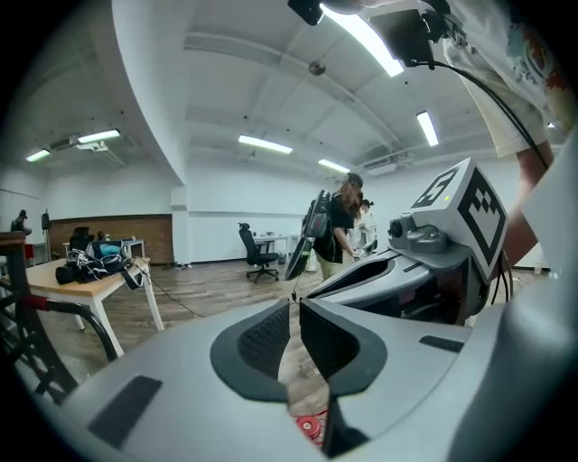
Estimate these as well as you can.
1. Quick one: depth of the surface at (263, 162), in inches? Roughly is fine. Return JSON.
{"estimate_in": 164}
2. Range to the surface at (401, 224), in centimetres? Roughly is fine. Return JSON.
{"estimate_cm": 13}
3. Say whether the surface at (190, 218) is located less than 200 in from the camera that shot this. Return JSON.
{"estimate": true}
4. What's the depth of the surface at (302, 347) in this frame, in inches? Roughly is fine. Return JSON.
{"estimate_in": 37}
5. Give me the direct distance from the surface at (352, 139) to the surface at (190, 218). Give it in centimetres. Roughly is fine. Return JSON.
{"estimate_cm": 507}
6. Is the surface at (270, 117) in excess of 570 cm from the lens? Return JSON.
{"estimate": false}
